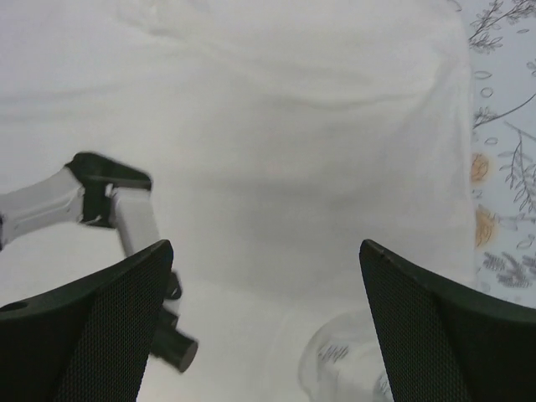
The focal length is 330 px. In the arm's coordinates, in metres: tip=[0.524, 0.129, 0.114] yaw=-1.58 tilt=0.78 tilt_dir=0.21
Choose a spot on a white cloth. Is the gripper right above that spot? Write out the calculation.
White cloth: pixel (298, 129)
Where the gripper would land: (293, 216)
Offset right in the image: about 0.003 m
Offset up in the image: about 0.063 m
Image right, in the arm's axes = (cos(yaw), sin(yaw)) = (cos(-1.58), sin(-1.58)) = (-0.009, -1.000)
Image up, in the arm's axes = (-sin(yaw), cos(yaw)) = (1.000, -0.009)
Move = offset right * image right + offset up * image up = 0.003 * (-0.009, -1.000) + 0.063 * (1.000, -0.009) = (0.063, -0.004) m
New position = tip + move = (0.524, 0.129) + (0.063, -0.004) = (0.587, 0.125) m
Distance to move = sqrt(0.063^2 + (-0.004)^2) = 0.063 m
Lined up (within 0.02 m)? 0.063 >= 0.02, so no
